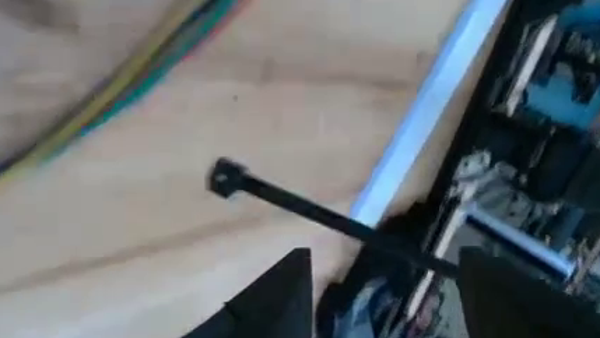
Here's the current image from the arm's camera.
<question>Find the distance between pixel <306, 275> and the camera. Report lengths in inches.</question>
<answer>3.6 in.</answer>
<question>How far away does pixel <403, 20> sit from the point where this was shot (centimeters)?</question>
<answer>33.4 cm.</answer>
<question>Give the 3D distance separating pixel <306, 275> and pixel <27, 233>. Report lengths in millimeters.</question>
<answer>170 mm.</answer>
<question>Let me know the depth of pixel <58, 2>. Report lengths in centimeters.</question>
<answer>17.7 cm.</answer>
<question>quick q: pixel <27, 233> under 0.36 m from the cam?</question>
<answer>Yes.</answer>
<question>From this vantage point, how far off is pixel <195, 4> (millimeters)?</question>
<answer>214 mm.</answer>
